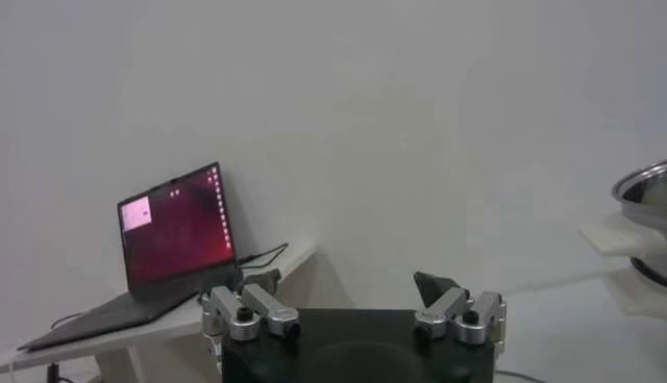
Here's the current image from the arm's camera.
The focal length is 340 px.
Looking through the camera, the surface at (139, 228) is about 93.3 centimeters away.
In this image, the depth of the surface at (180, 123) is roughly 86.7 centimeters.
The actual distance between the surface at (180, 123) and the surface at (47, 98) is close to 48.9 centimeters.
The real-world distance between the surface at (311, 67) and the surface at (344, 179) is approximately 25.1 centimeters.
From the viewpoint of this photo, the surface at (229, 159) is 84.0 centimeters away.
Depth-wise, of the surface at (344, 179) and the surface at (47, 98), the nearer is the surface at (344, 179).
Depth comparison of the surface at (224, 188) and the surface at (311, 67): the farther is the surface at (224, 188).
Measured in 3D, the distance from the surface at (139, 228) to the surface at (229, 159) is 34.4 centimeters.
